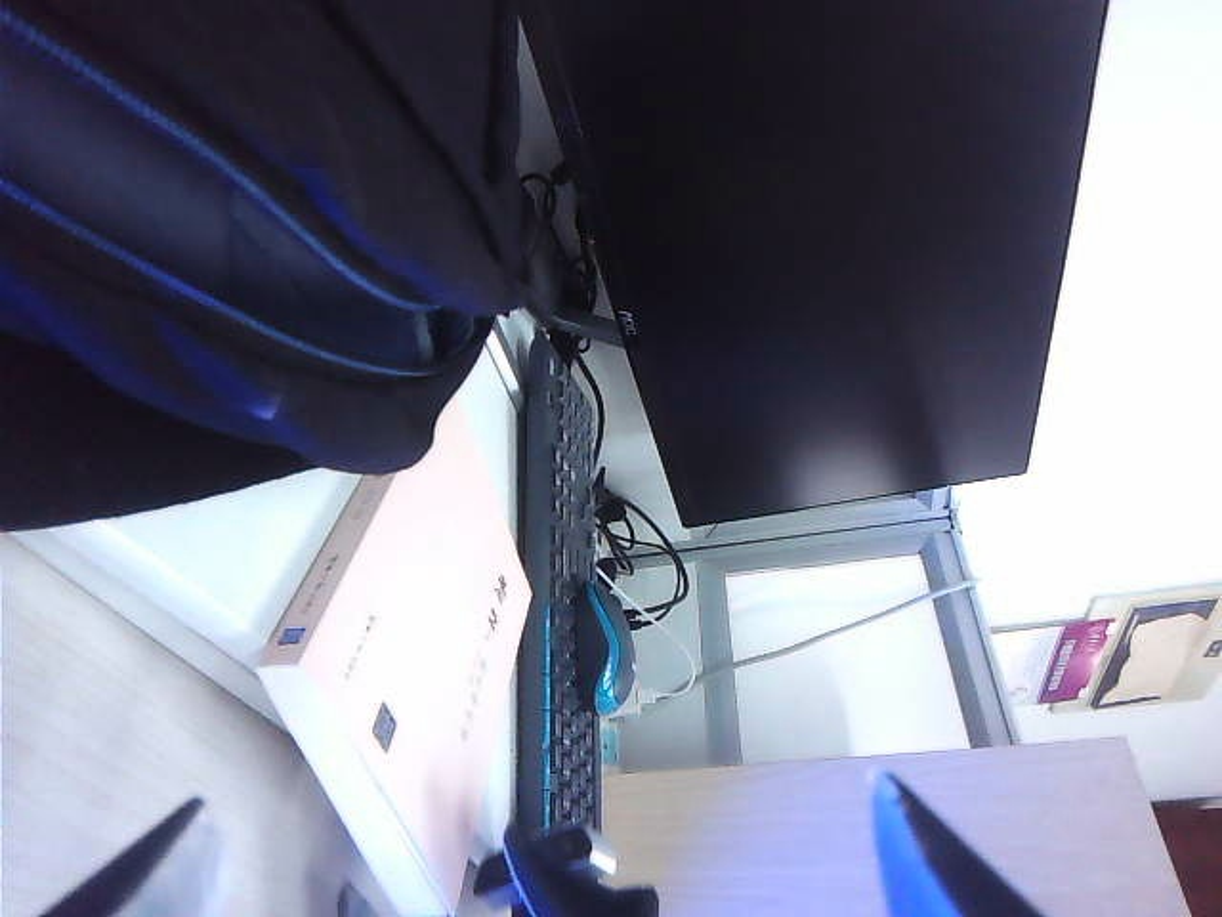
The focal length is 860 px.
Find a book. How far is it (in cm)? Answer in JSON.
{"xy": [392, 648], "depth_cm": 35.7}
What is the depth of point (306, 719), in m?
0.313
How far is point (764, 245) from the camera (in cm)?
59.8
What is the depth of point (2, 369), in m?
0.183
